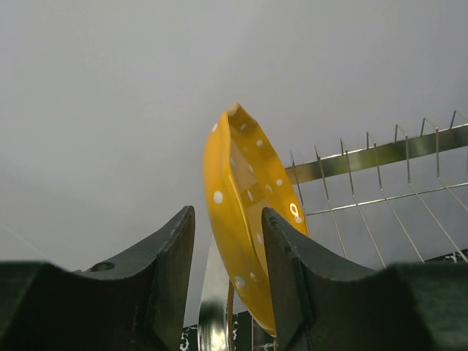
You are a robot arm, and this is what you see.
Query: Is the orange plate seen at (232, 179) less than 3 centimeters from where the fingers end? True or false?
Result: True
